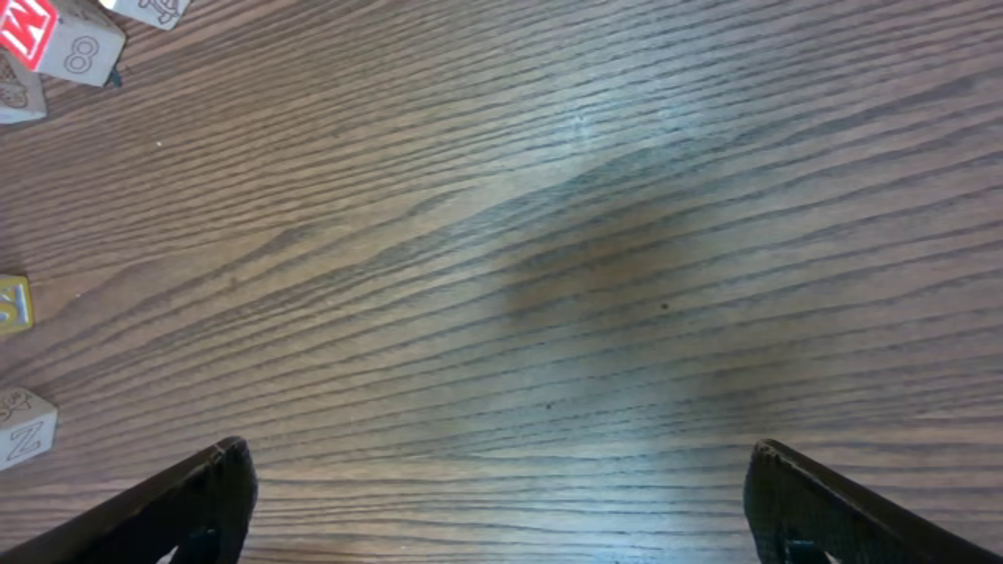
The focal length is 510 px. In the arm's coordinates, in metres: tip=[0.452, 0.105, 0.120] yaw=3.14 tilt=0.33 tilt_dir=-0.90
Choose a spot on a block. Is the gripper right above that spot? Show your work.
Block: at (28, 414)
Going straight down, the gripper lands at: (560, 313)
Offset right in the image ~ -0.294 m
Offset up in the image ~ -0.071 m
Image right, in the arm's axes = (cos(yaw), sin(yaw)) = (cos(3.14), sin(3.14)) = (-1.000, 0.002)
Image up, in the arm's axes = (-sin(yaw), cos(yaw)) = (-0.002, -1.000)
Move = offset right * image right + offset up * image up = -0.294 * (-1.000, 0.002) + (-0.071) * (-0.002, -1.000) = (0.294, 0.070) m
New position = tip + move = (0.452, 0.105) + (0.294, 0.070) = (0.746, 0.175) m
Length of the move = sqrt(0.294**2 + 0.070**2) = 0.302 m
Lined up (within 0.02 m)? 0.302 >= 0.02, so no
